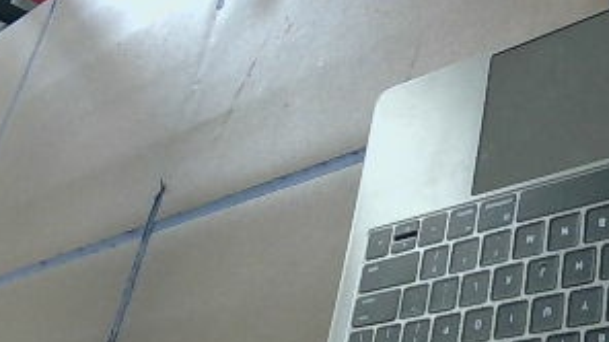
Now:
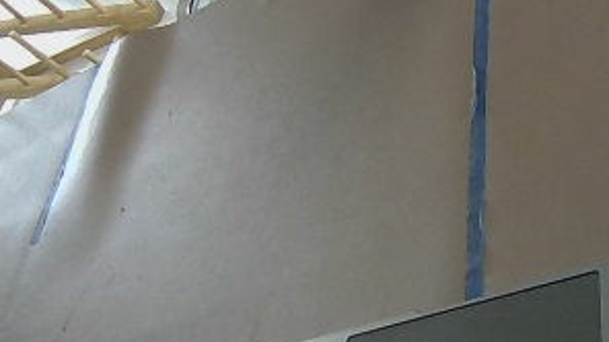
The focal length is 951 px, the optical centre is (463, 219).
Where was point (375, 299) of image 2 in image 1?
[524, 15]
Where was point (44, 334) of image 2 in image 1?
[231, 81]
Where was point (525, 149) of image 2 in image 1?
out of view
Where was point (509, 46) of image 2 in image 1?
out of view
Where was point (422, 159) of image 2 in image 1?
out of view
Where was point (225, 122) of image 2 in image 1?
out of view
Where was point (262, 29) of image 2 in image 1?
out of view
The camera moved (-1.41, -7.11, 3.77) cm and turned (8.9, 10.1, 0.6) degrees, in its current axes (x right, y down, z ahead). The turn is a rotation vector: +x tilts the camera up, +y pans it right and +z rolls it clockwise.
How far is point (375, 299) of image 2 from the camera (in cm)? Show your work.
Same point in image 1: (524, 15)
Lens distortion: small
With the camera's turn undone = (524, 15) rotated by (-8.9, -10.1, -0.6) degrees = (355, 166)
Shift in y = 166 - 299 = -133 px
Pixels from centre = 166 - 219 = -53 px
Depth = (focal length * move down - pixels from centre * move ahead) / shift = (951 * (-7.11) - (-53) * 3.77) / (-133) = (-6761.61 - (-199.81)) / (-133) = -6561.8 / (-133) = 49.3 cm
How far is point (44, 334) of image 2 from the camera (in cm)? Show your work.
Same point in image 1: (231, 81)
Lens distortion: small
With the camera's turn undone = (231, 81) rotated by (-8.9, -10.1, -0.6) degrees = (46, 230)
Shift in y = 230 - 334 = -104 px
Pixels from centre = 230 - 219 = 11 px
Depth = (focal length * move down - pixels from centre * move ahead) / shift = (951 * (-7.11) - 11 * 3.77) / (-104) = (-6761.61 - 41.47) / (-104) = -6803.08 / (-104) = 65.4 cm
